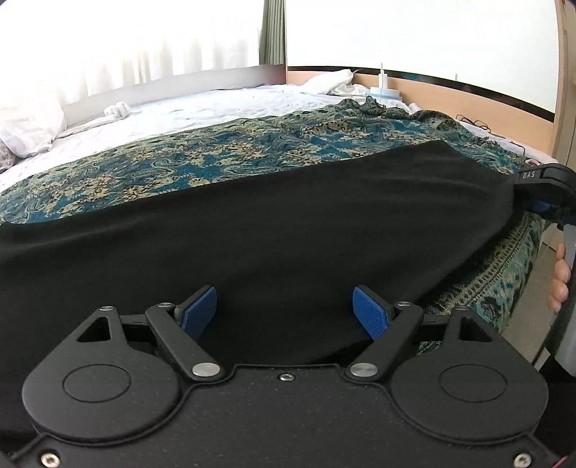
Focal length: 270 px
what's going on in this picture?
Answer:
a black gripper with blue-tipped fingers is in front of a dark piece of fabric spread over a patterned bed cover, with a hand holding a similar device at the right edge.
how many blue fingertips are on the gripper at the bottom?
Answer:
two
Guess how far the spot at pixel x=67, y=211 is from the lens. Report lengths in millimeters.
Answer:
approximately 260 millimeters
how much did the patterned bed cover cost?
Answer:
can't tell from the photo
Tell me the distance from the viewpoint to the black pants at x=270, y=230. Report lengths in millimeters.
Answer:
approximately 200 millimeters
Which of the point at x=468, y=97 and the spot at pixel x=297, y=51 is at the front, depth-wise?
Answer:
the point at x=468, y=97
